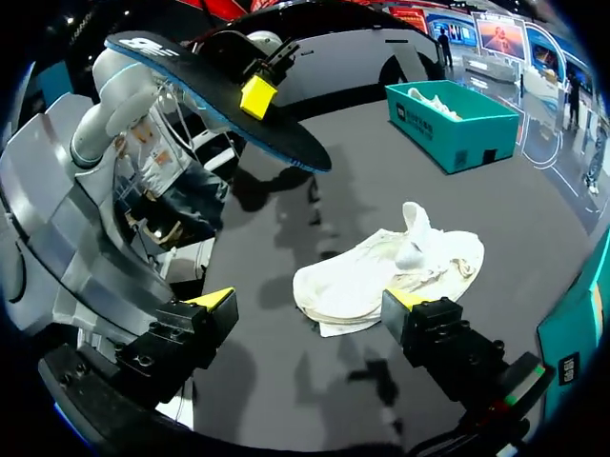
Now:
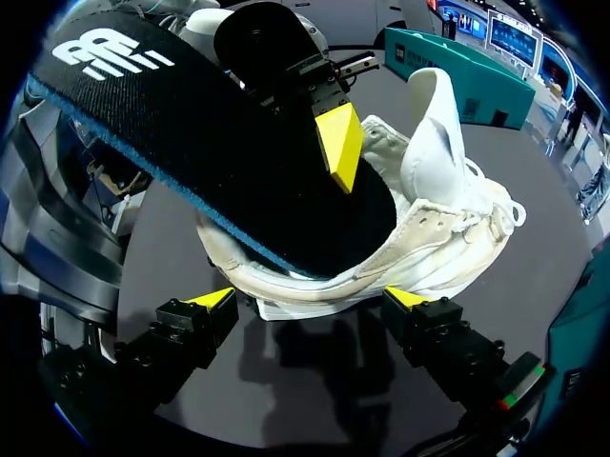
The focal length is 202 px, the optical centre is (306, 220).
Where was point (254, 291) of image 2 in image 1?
[322, 316]
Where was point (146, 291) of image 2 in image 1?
hidden
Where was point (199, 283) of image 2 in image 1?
[274, 319]
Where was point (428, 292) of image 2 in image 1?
hidden
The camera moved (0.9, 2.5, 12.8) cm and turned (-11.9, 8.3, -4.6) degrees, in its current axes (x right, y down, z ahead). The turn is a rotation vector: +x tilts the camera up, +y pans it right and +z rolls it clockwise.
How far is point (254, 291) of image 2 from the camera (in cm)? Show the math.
Match in image 1: (322, 316)
Lens distortion: too large to triangulate
Depth by eye ~ 11.2 cm
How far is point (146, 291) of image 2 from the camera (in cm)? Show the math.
Match in image 1: hidden, so can't triangulate
Depth by eye ~ 19.8 cm
